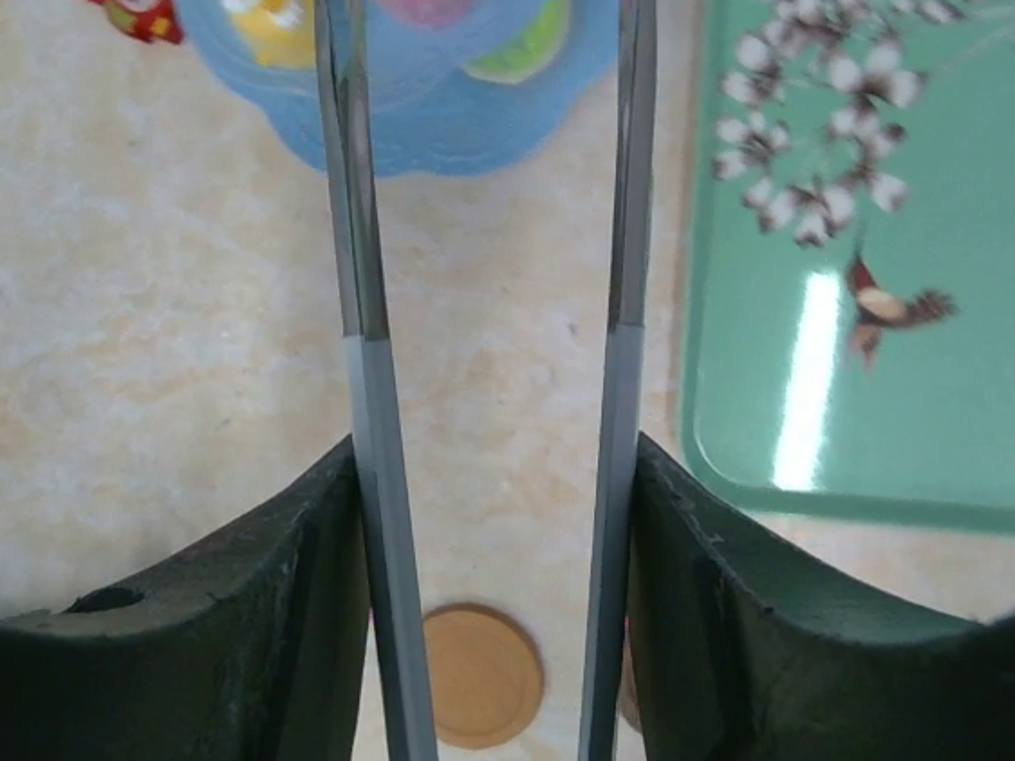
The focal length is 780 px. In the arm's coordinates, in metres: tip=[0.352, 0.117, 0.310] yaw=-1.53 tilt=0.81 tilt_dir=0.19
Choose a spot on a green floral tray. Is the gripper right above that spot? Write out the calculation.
Green floral tray: at (997, 65)
Where the gripper would land: (590, 335)
Gap right in the picture ~ 0.203 m
Gap up in the picture ~ 0.140 m
Picture right, in the arm's axes = (cos(yaw), sin(yaw)) = (cos(-1.53), sin(-1.53)) = (0.041, -0.999)
Picture up, in the arm's axes = (-sin(yaw), cos(yaw)) = (0.999, 0.041)
Move = gap right * picture right + gap up * picture up = 0.203 * (0.041, -0.999) + 0.140 * (0.999, 0.041) = (0.148, -0.197) m
Goal = tip + move = (0.352, 0.117) + (0.148, -0.197) = (0.500, -0.080) m
Distance to move = sqrt(0.148**2 + (-0.197)**2) = 0.246 m
Lined up (within 0.02 m)? 0.246 >= 0.02, so no
